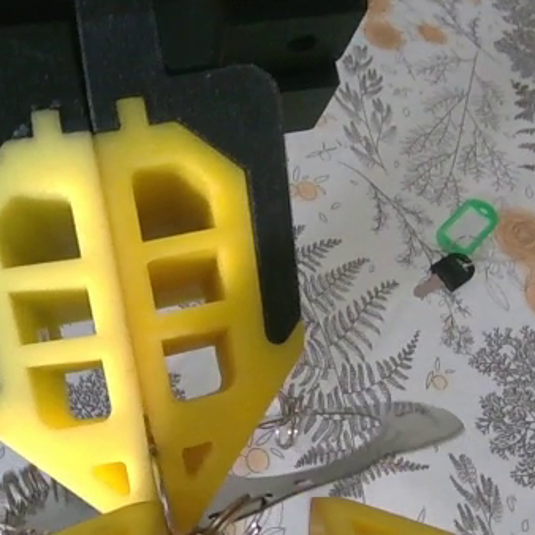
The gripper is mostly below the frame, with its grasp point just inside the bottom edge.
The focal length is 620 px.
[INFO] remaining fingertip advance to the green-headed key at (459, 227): 26.1 centimeters.
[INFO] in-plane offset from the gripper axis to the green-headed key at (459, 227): Right 12.9 centimeters, then down 4.1 centimeters.
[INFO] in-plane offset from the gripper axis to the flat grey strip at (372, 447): Right 6.3 centimeters, then down 10.8 centimeters.
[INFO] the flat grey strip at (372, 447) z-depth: 27.7 centimeters.
